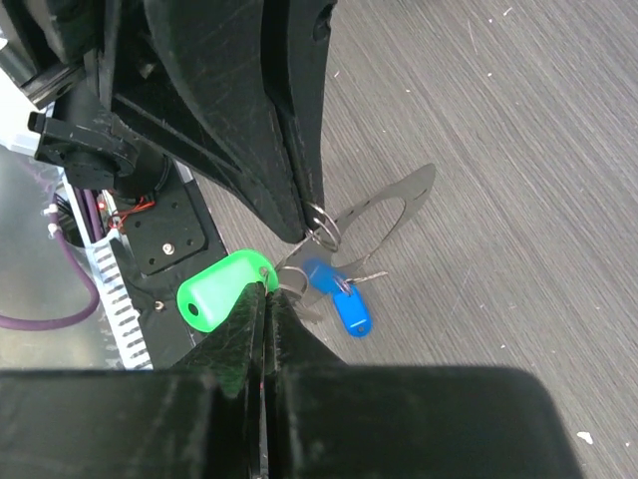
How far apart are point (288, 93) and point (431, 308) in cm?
29.4

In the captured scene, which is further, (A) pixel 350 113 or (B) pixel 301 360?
(A) pixel 350 113

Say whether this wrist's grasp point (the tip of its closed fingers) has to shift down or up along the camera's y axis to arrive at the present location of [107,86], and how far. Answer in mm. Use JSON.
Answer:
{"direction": "up", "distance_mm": 60}

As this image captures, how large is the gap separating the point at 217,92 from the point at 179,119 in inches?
1.74

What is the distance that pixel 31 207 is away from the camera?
1.368 ft

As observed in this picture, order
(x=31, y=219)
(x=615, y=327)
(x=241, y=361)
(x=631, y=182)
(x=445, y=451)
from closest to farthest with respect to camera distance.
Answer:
(x=445, y=451)
(x=241, y=361)
(x=615, y=327)
(x=631, y=182)
(x=31, y=219)

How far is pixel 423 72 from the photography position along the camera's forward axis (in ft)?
1.363

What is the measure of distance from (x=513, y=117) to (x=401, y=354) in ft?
0.756

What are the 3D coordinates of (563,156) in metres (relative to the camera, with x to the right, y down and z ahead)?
(0.207, -0.071, 0.388)

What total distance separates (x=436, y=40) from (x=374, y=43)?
0.057m

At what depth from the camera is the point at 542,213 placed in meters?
0.379

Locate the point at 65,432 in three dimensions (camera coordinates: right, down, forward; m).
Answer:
(-0.019, 0.014, 0.030)

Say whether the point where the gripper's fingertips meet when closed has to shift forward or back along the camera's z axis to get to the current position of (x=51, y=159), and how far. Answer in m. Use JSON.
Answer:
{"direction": "forward", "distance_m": 0.145}

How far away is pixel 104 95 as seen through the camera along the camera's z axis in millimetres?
118

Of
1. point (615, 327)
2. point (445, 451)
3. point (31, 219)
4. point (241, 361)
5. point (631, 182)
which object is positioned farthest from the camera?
point (31, 219)

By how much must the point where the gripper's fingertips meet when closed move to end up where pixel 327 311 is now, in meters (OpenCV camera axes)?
(0.025, 0.042, 0.225)

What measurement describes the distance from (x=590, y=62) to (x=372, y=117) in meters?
0.194

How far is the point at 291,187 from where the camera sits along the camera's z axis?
0.442ft

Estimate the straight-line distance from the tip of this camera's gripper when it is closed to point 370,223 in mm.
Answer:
250

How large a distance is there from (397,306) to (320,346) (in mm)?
287

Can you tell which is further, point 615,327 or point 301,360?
point 615,327

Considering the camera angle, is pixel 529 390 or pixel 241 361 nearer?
pixel 529 390

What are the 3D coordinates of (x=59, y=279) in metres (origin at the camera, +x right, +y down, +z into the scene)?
(-0.255, 0.040, 0.397)

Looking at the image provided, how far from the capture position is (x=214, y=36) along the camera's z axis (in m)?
0.073

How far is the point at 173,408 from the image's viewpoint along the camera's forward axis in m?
0.032

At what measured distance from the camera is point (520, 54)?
41.2 cm

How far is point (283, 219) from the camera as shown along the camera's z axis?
0.471 ft
